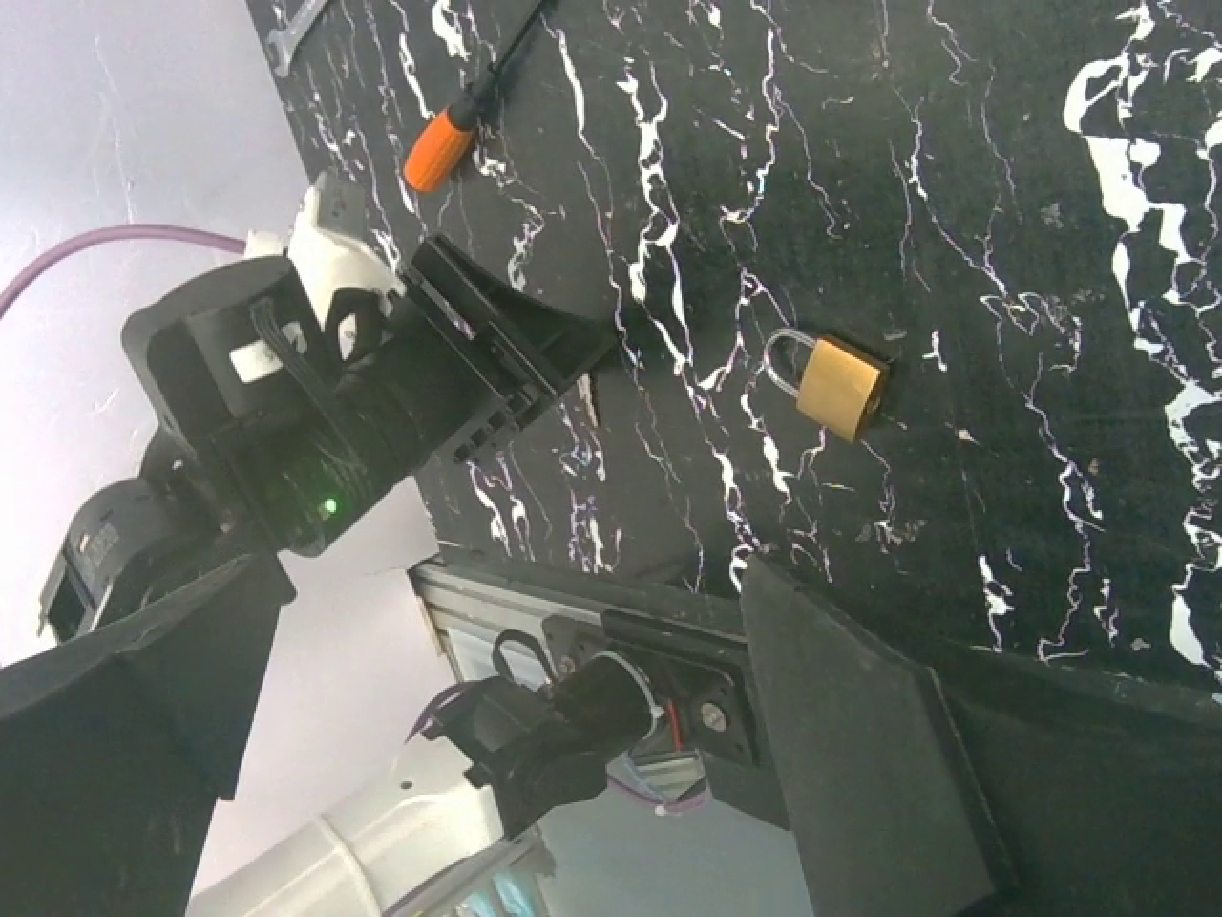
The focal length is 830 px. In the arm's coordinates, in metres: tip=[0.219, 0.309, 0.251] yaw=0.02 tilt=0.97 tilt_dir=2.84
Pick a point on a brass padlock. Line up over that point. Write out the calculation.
Brass padlock: at (842, 381)
Where the gripper would land: (1101, 277)
Error right in the image ≈ -0.070 m
Error up in the image ≈ -0.065 m
Image right, in the arm's axes = (cos(yaw), sin(yaw)) = (cos(0.02), sin(0.02)) = (1.000, 0.020)
Image up, in the arm's axes = (-sin(yaw), cos(yaw)) = (-0.020, 1.000)
Move = error right * image right + error up * image up = -0.070 * (1.000, 0.020) + (-0.065) * (-0.020, 1.000) = (-0.069, -0.066) m
Goal = tip + move = (0.219, 0.309) + (-0.069, -0.066) = (0.150, 0.243) m
Length of the move = sqrt((-0.069)^2 + (-0.066)^2) = 0.095 m
Lined up to begin with (within 0.02 m)? 0.095 >= 0.02, so no
